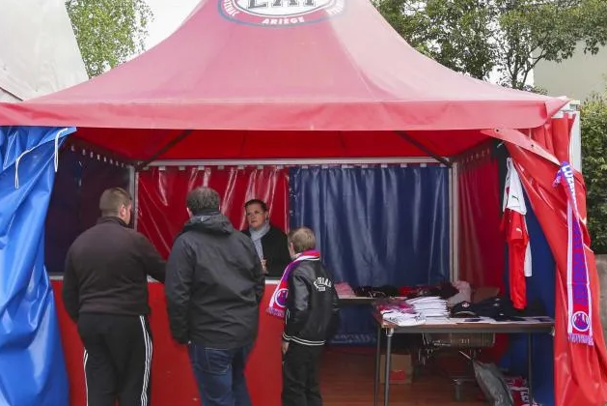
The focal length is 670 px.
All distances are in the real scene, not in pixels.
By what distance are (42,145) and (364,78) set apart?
6.47 ft

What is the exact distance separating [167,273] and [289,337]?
83cm

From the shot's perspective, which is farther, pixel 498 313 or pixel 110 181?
pixel 110 181

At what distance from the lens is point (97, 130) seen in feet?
18.2

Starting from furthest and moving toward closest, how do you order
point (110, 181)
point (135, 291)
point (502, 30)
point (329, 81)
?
point (502, 30)
point (110, 181)
point (329, 81)
point (135, 291)

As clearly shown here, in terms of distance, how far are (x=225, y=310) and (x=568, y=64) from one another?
546 inches

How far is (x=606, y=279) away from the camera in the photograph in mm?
6722

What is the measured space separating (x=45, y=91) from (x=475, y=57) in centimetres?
905

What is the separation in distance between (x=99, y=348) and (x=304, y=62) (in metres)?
2.20

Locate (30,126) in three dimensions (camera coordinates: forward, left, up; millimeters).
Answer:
(3914, 1587, 447)

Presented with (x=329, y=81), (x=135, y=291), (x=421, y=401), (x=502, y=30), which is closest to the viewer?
(x=135, y=291)

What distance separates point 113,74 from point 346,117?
1.69 m

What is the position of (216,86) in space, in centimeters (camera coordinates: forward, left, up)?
(412, 53, 71)

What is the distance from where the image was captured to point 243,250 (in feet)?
11.1

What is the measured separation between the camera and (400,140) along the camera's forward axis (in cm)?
662

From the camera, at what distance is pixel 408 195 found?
7033mm

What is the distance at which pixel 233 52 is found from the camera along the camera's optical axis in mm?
4614

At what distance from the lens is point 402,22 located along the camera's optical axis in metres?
13.0

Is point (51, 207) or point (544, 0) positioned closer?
point (51, 207)

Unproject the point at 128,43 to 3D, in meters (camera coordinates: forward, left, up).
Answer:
(15.12, 3.94, 3.61)

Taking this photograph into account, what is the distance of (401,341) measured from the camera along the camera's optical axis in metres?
6.03

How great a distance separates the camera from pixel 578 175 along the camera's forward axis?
3795mm

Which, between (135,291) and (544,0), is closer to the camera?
(135,291)
